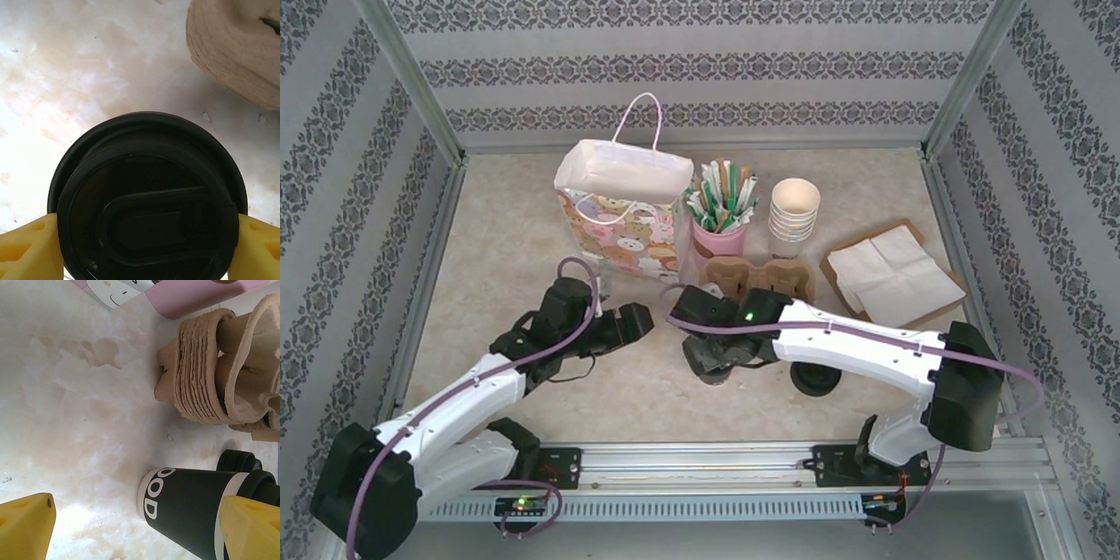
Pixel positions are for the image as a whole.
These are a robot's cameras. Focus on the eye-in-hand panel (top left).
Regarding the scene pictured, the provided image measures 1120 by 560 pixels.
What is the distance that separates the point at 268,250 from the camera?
0.064m

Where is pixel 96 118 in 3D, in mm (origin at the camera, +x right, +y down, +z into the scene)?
(-39, -20, 207)

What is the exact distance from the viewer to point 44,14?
200 mm

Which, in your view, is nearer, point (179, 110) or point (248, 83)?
point (248, 83)

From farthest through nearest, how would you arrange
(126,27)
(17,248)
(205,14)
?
(126,27)
(205,14)
(17,248)

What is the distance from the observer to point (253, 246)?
70 millimetres

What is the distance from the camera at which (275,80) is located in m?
0.114

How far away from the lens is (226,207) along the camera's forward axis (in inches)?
3.20

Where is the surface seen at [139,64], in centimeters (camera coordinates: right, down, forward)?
(0.0, -6.6, 20.2)

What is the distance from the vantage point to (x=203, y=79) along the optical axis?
0.202m

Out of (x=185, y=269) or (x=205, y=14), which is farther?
(x=205, y=14)

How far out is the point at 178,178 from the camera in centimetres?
8.7

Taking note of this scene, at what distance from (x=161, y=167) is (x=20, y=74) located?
0.585 feet

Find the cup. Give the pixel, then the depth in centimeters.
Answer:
(144, 175), 8.8 centimeters

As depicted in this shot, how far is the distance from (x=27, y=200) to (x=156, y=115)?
176 mm

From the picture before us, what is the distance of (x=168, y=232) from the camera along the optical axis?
87 millimetres

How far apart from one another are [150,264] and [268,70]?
10.5cm

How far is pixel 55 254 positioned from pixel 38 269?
13 mm
